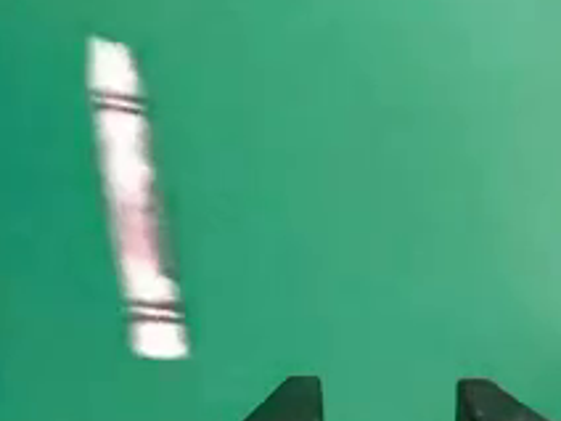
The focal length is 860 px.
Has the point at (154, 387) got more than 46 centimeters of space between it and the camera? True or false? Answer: False.
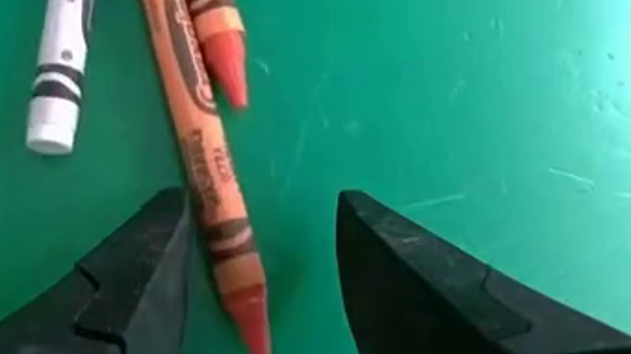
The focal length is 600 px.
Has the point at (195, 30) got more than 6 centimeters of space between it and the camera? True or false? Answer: True.
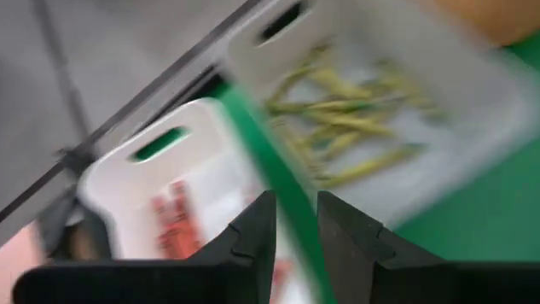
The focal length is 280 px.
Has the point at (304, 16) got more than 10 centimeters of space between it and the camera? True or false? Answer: True.
